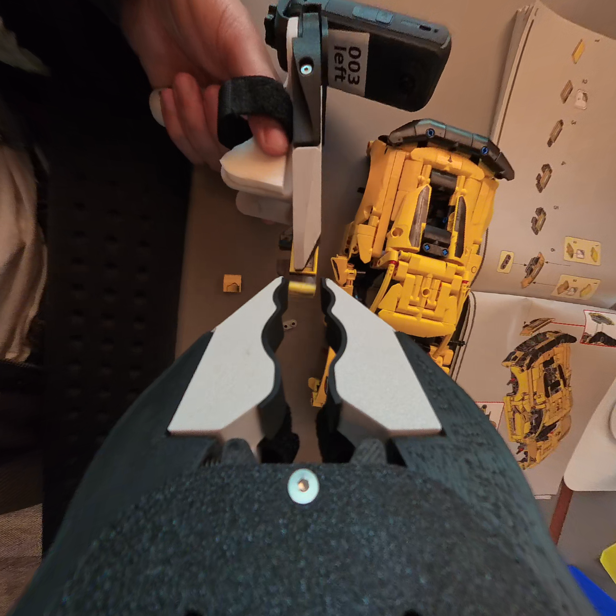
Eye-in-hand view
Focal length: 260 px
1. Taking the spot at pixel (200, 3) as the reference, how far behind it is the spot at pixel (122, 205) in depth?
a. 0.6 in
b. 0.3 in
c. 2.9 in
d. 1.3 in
c. 2.9 in
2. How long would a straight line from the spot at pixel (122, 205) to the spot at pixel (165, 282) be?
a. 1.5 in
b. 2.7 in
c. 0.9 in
b. 2.7 in
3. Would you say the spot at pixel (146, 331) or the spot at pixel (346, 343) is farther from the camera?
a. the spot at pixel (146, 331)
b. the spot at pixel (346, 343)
a. the spot at pixel (146, 331)
